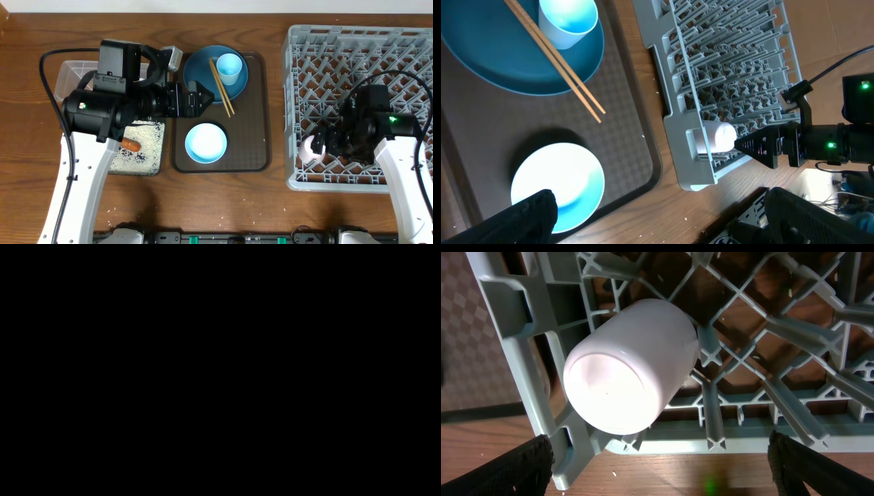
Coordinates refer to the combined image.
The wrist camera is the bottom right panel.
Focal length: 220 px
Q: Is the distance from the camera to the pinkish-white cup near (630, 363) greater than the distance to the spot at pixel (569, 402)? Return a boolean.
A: False
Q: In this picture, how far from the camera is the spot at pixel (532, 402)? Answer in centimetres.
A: Estimated at 13.0 centimetres.
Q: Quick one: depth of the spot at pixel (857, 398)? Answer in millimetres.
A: Roughly 152 millimetres from the viewpoint.
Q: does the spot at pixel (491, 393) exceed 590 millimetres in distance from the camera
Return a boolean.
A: False
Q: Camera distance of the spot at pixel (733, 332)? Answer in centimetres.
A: That's 19.3 centimetres.
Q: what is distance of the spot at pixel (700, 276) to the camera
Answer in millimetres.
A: About 181 millimetres from the camera.
